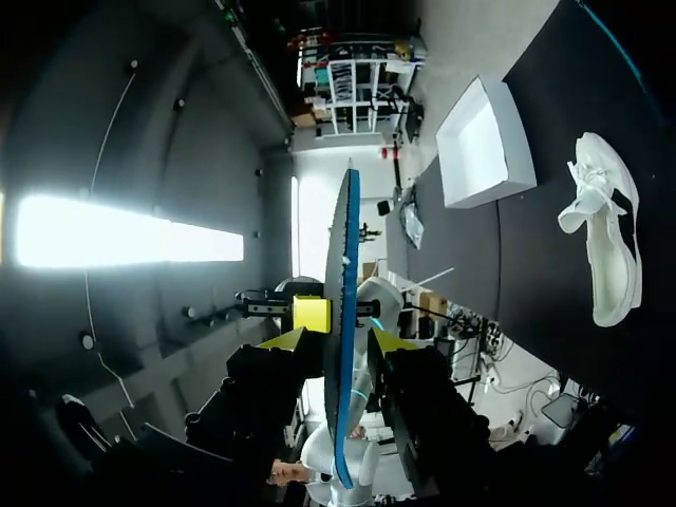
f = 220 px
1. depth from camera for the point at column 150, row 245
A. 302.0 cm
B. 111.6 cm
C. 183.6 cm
B
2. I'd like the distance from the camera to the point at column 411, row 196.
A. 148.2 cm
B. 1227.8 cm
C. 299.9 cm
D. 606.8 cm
A
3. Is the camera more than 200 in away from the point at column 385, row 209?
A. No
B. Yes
A
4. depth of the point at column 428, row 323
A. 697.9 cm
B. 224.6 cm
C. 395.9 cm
B
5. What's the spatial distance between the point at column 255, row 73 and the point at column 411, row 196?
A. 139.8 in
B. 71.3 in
A
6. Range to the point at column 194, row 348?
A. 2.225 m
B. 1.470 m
A
